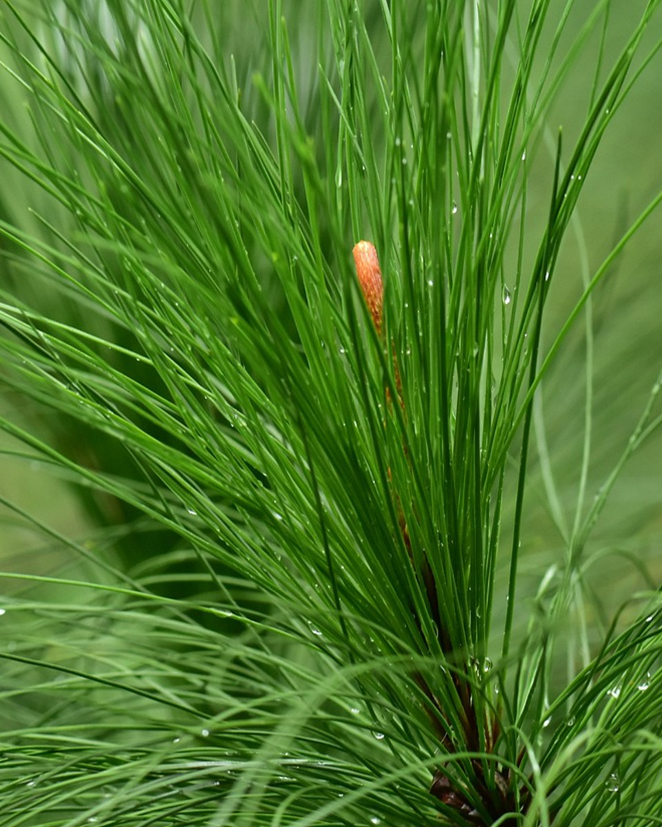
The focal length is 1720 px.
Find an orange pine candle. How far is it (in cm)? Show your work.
Position in the image: (369, 280)
Edges: (363, 241), (380, 333)
Apparent size = sqrt((380 - 363)**2 + (333 - 241)**2) = 94 px
Real size ~ 2.7 cm
Distance = focal length * real size / apparent size = 1720 * 2.7 / 94 = 49.4 cm
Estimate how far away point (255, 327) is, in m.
0.443
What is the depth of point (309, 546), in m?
0.504
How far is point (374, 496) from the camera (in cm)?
47.6
